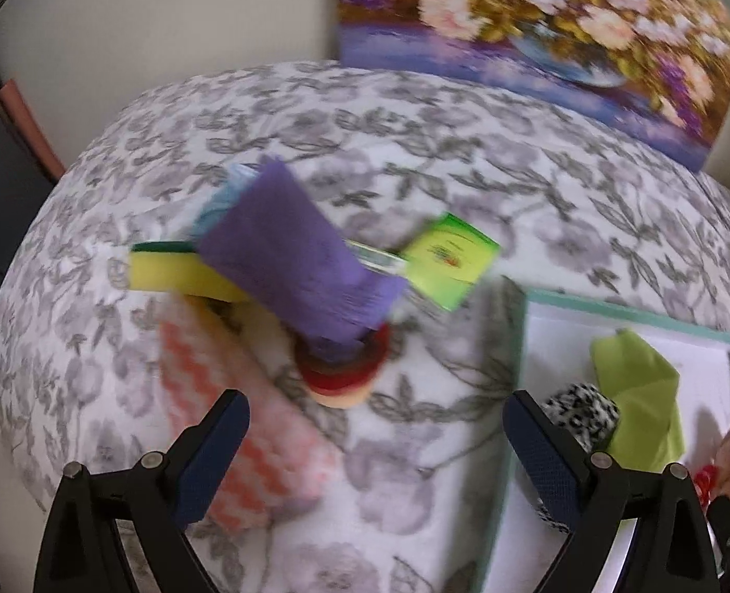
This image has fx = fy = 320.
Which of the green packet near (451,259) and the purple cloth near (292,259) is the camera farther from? the green packet
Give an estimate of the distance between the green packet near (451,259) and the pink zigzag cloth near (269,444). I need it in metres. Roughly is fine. ~0.15 m
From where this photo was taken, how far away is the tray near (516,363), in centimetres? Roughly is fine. ~17 cm
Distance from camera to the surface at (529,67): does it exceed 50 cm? no
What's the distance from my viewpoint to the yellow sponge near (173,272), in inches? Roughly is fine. ~6 in
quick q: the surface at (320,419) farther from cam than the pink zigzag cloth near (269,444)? yes
